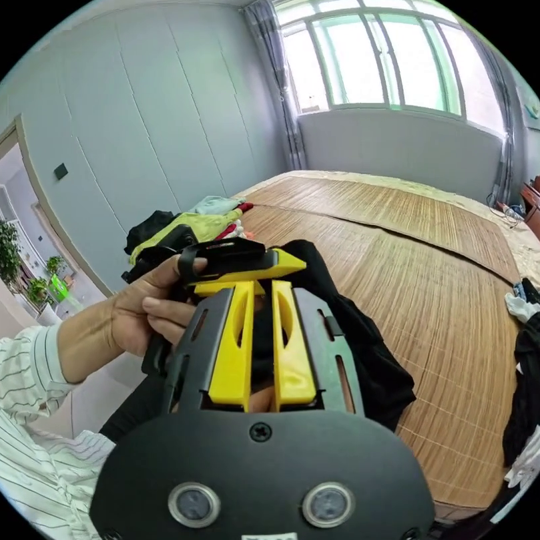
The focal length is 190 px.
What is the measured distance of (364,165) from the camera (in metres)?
1.90

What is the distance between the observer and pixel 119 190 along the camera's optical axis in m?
1.30

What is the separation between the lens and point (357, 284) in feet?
1.66

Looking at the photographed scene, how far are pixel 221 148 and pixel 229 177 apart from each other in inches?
14.51

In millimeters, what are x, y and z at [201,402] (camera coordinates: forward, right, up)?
(52, -24, -46)

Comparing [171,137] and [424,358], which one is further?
[171,137]

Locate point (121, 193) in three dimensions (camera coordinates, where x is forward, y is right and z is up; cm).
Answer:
(132.1, -133.7, 74.2)

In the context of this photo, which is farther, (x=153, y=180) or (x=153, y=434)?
(x=153, y=180)

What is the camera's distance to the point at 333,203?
996 millimetres

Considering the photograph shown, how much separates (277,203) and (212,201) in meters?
0.42

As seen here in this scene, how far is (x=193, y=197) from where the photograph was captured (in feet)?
6.14

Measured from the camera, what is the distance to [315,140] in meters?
2.15

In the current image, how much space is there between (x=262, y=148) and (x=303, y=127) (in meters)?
0.62

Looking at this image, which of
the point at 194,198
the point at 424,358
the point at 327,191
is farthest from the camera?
the point at 194,198

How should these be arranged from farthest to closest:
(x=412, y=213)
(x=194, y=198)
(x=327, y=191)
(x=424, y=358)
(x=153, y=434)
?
(x=194, y=198), (x=327, y=191), (x=412, y=213), (x=424, y=358), (x=153, y=434)

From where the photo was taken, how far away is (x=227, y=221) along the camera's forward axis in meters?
0.78

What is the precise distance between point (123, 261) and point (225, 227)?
57.75 inches

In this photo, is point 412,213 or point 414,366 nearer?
point 414,366

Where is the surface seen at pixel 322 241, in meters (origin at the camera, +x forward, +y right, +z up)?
(0.714, 0.205, 0.114)

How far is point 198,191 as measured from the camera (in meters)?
1.89

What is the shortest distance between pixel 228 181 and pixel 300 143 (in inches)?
44.94

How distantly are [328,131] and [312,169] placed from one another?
59.4 cm

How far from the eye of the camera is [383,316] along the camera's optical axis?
1.325 feet
